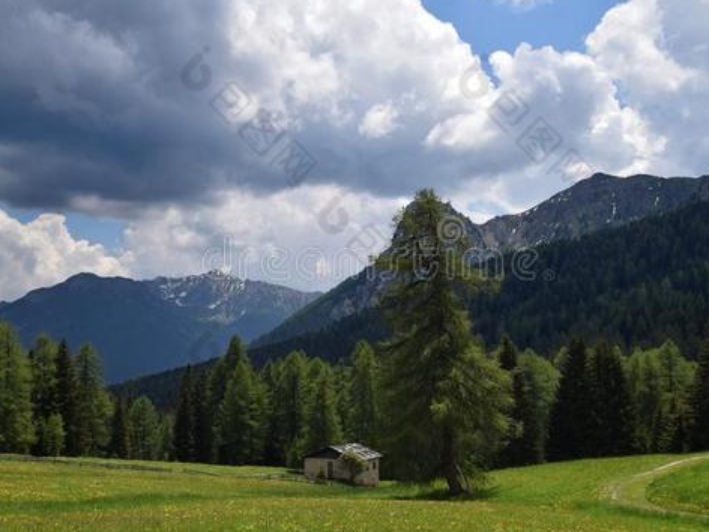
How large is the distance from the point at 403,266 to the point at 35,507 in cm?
2248

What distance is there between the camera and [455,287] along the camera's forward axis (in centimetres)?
4285

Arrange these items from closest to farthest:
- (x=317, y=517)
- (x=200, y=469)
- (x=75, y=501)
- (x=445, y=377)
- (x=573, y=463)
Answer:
(x=317, y=517)
(x=75, y=501)
(x=445, y=377)
(x=573, y=463)
(x=200, y=469)

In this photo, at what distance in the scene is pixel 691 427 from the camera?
6914cm

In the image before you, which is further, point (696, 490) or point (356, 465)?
point (356, 465)

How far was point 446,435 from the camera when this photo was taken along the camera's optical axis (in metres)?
41.3

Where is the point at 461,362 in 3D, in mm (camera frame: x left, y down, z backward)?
(-6074, 5473, -41522)

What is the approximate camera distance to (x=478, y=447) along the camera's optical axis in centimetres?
4165

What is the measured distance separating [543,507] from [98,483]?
22.5m

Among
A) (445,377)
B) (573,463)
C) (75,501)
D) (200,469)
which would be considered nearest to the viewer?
(75,501)

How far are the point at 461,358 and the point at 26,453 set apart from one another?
57810mm

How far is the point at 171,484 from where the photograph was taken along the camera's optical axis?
43.2 metres

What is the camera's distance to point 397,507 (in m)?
31.2

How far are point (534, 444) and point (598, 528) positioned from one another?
56.0 m

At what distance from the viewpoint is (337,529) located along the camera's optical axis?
20534 millimetres

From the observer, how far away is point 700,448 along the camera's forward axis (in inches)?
2679

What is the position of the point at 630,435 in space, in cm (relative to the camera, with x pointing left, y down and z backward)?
(-2784, 1708, -7383)

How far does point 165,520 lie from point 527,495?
78.8ft

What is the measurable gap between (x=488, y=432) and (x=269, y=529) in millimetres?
24330

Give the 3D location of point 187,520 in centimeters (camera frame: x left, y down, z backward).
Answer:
(485, 740, -2178)

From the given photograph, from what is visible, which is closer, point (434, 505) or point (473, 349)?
point (434, 505)

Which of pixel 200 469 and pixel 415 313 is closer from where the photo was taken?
pixel 415 313

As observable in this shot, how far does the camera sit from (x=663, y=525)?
26.8 m
